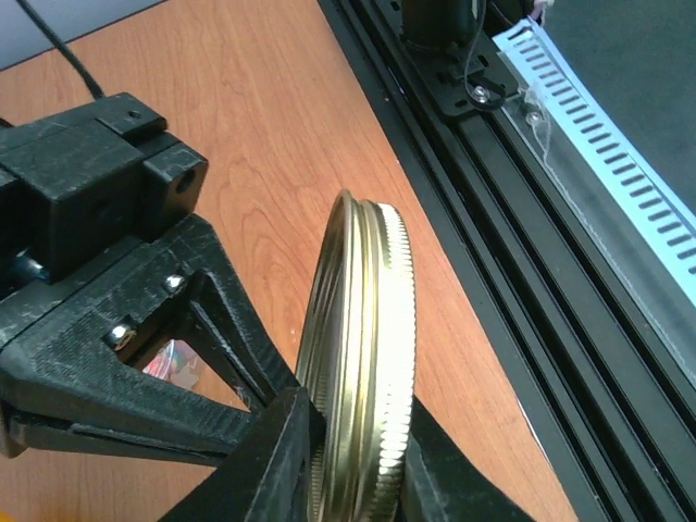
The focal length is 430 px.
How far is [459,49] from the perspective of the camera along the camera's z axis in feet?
1.271

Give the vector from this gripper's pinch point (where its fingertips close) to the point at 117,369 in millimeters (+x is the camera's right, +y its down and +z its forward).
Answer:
(-53, -10, 2)

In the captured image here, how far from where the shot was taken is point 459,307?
1.017ft

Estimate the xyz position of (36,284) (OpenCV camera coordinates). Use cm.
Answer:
(-6.9, 0.5, 9.5)

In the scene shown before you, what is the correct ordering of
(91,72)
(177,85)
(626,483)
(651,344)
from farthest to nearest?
(91,72) > (177,85) > (651,344) > (626,483)

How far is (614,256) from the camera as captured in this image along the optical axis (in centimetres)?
30.3

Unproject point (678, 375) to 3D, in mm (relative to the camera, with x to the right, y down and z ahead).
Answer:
(212, 71, 267)

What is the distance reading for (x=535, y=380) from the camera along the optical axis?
29.3 centimetres

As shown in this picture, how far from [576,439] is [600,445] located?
0.014 m

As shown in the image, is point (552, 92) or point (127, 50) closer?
point (552, 92)

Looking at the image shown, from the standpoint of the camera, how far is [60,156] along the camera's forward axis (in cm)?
9.2

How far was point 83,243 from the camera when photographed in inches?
3.96

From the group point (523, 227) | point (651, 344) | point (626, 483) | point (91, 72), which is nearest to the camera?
point (626, 483)

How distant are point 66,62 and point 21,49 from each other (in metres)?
0.134

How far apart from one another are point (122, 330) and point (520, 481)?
0.256 meters

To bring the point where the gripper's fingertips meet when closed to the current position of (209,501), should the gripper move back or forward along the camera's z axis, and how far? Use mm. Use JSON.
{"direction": "back", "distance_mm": 43}

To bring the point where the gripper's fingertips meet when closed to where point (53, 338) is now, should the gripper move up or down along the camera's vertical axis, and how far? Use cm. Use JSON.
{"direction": "up", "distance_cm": 1.8}

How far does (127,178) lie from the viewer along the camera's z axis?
0.341 feet

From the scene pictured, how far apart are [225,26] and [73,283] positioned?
18.77 inches

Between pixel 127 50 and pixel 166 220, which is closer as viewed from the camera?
pixel 166 220

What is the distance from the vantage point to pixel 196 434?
0.343ft

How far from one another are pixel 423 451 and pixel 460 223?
0.296 metres

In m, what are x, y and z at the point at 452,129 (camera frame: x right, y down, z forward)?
(0.097, -0.118, 0.376)

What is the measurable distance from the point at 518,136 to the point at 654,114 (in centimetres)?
10.7

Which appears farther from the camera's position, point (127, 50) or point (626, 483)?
point (127, 50)

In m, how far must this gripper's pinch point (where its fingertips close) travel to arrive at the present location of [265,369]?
0.039

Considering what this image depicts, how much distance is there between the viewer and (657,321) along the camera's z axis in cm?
28.1
